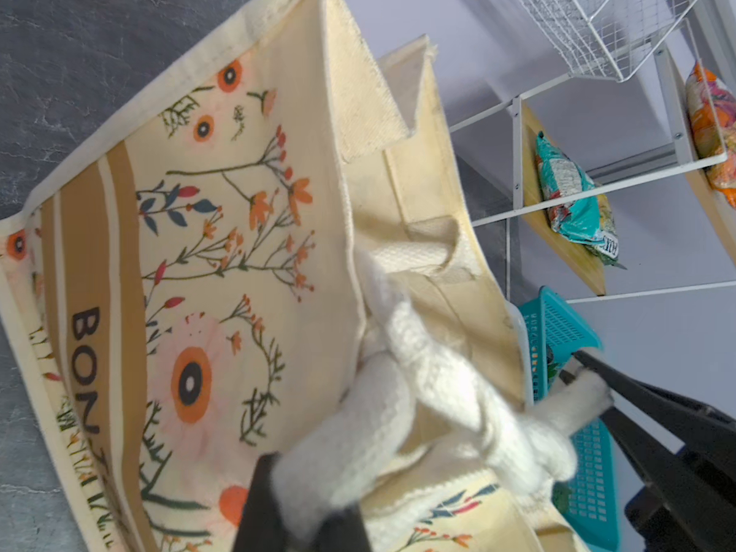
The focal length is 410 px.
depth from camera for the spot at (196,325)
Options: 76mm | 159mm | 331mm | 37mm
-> 159mm
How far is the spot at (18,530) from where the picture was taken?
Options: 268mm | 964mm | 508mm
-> 268mm
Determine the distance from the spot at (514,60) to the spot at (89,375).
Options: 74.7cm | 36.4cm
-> 74.7cm
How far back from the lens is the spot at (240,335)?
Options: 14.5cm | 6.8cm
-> 14.5cm
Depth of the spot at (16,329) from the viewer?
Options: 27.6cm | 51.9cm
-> 27.6cm
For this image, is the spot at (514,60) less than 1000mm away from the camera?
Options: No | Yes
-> Yes
